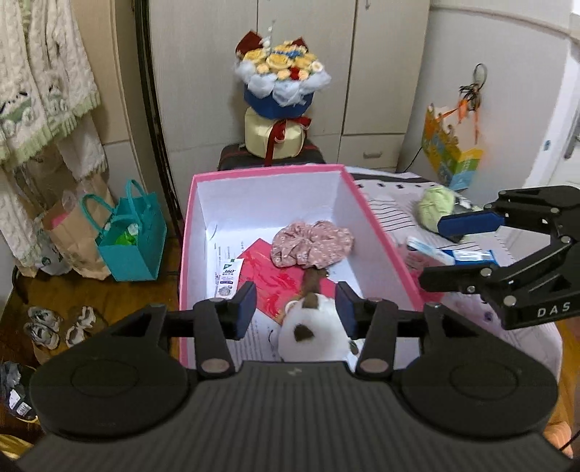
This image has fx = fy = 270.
Can you tell me whether the spot at pixel (144,214) or the spot at pixel (234,254) is closer to the camera? -> spot at pixel (234,254)
Say the depth of the spot at pixel (508,117). Measure in cm. -> 59.5
I want to know how far the spot at pixel (210,203) is from the camera. Measure in cm. -> 36.9
What's the camera's distance to the spot at pixel (214,230) in cm? -> 39.7
what is distance of the spot at pixel (328,14) to the camera
Measure in cm. -> 73.2
